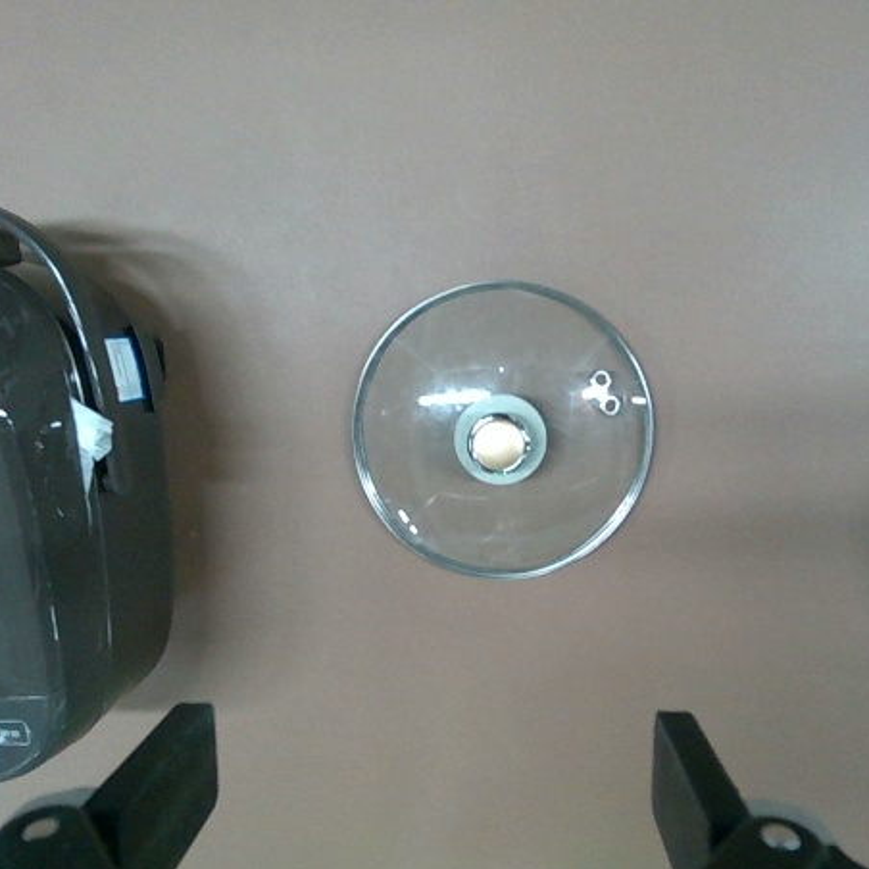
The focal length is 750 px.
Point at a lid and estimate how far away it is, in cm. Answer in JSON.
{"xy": [504, 412], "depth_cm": 55.7}
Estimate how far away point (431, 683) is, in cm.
65.0
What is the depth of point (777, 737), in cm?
63.8
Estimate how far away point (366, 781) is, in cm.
67.3
